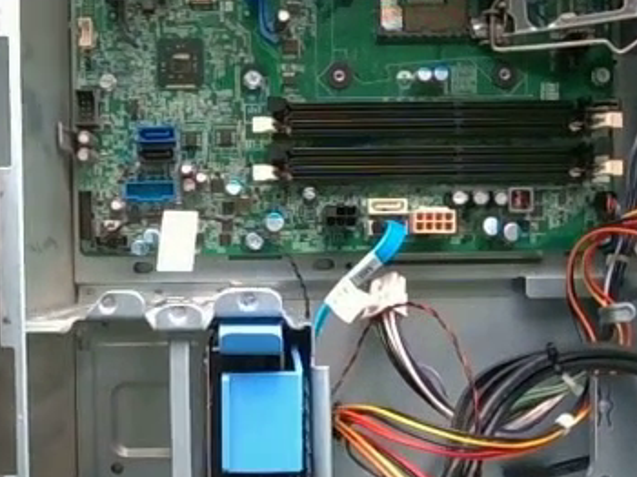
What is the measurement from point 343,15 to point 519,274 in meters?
0.14

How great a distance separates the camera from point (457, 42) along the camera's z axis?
1.102ft

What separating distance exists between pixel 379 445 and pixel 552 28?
0.19 meters

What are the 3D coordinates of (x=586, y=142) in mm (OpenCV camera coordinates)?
(117, -42, 331)

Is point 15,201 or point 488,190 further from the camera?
point 488,190

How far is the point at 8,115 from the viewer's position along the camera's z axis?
0.555ft

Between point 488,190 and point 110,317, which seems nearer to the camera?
point 110,317

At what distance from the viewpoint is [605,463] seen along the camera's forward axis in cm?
29.4

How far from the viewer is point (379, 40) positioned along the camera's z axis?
33.3 centimetres

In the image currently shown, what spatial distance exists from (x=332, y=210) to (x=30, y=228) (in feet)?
0.41

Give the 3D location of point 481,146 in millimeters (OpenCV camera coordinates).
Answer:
(71, -40, 331)

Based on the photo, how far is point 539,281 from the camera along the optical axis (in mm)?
341

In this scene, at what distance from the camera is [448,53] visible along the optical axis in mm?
336

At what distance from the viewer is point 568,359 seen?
0.963ft

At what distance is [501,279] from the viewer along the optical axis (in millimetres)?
348

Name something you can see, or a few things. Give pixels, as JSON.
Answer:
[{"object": "cables", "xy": [444, 437]}]

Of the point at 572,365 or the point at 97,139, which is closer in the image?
the point at 572,365

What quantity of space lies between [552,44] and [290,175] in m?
0.13
